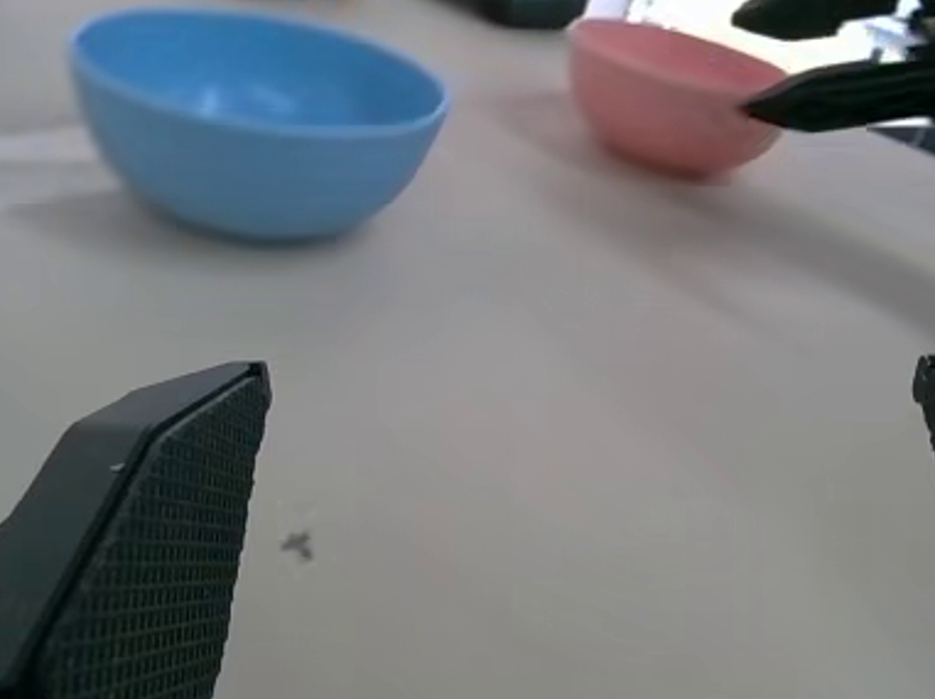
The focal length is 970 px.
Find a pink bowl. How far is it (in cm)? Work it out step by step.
Position in the image: (663, 94)
Edges: (570, 73), (780, 133)
Size in pixels = sqrt((780 - 570)^2 + (133 - 73)^2) = 218 px
Actual size: about 11.1 cm
Distance from the camera = focal length * actual size / size in pixels = 970 * 11.1 / 218 = 49.4 cm
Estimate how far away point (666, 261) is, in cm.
40.5
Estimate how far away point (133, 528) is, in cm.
6.9
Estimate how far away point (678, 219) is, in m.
0.453
